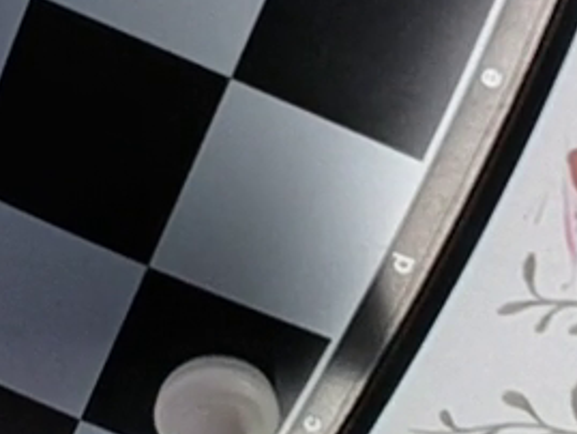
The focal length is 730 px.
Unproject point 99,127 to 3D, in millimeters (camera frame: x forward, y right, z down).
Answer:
(104, -28, -13)

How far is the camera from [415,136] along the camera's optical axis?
0.108 meters

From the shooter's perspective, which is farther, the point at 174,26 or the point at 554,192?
the point at 554,192

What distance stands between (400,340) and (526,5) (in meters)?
0.056

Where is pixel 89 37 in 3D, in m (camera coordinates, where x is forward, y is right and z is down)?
(0.100, -0.029, -0.025)

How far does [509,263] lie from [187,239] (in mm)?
62

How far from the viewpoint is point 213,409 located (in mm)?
108

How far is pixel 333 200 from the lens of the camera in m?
0.110

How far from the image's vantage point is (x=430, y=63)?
105mm

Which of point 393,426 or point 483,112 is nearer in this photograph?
point 483,112

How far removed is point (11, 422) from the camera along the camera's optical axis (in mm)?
118

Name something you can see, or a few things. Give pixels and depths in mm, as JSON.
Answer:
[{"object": "white pawn", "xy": [217, 404], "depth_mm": 108}]

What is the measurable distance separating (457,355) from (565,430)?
0.034 meters

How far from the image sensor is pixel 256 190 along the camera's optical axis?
10.8 cm

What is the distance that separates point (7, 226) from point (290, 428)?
0.057m

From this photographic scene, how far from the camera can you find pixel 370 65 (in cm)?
10.4

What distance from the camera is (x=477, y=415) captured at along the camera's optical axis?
0.144 meters
